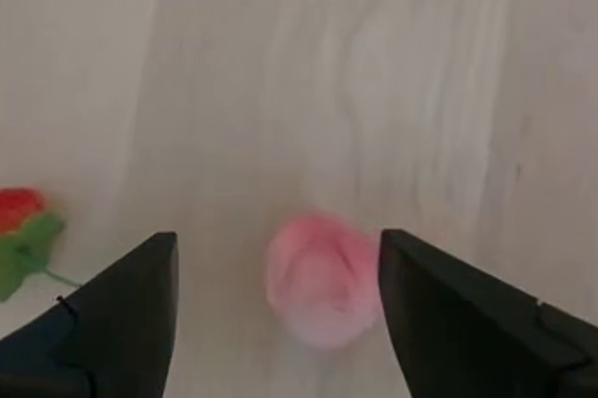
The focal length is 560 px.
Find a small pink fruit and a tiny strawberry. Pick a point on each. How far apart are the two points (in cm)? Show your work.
Small pink fruit: at (322, 277), depth ≈ 12.5 cm
Tiny strawberry: at (4, 242), depth ≈ 13.9 cm
Gap across the image ≈ 7.6 cm
Depth gap = 13.9 - 12.5 = 1.4 cm
Straight-line distance = √(gap across the image² + depth gap²) = √(7.6² + 1.4²) = 7.7 cm
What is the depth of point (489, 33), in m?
0.150
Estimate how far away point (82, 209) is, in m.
0.155
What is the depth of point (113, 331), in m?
0.067
